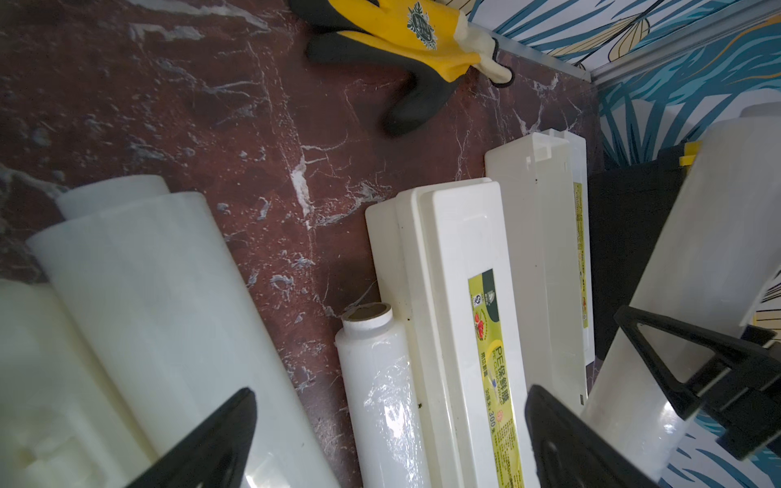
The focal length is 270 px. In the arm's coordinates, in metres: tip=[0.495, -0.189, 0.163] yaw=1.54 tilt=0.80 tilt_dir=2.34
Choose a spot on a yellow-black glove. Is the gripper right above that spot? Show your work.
Yellow-black glove: at (416, 34)
Spot straight below the gripper: (283, 327)
Error right in the picture: about 0.106 m
Error up in the picture: about 0.246 m
Picture right, in the arm's axes = (cos(yaw), sin(yaw)) = (cos(1.54), sin(1.54)) = (0.031, 1.000)
Picture up, in the arm's axes = (-sin(yaw), cos(yaw)) = (-1.000, 0.031)
Move = error right * picture right + error up * picture up = 0.106 * (0.031, 1.000) + 0.246 * (-1.000, 0.031) = (-0.243, 0.114) m
Target = tip + move = (0.495, -0.189) + (-0.243, 0.114) = (0.252, -0.075) m
Length of the move = sqrt((-0.243)^2 + 0.114^2) = 0.268 m
Lined up (within 0.02 m)? 0.268 >= 0.02, so no
